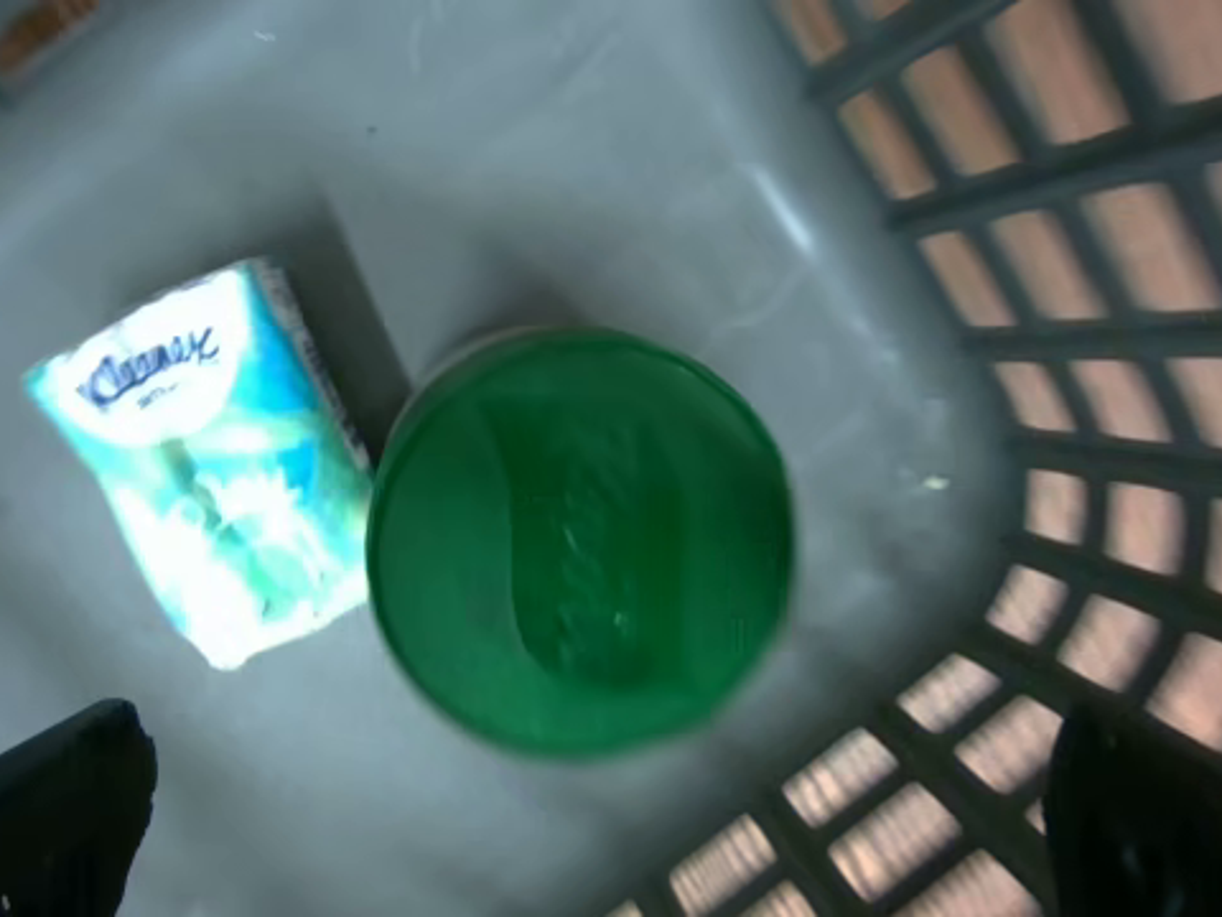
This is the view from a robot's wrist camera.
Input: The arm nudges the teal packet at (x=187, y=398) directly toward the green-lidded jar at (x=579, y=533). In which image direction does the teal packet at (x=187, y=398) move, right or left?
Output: right
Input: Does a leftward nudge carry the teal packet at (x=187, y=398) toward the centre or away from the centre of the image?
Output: away from the centre
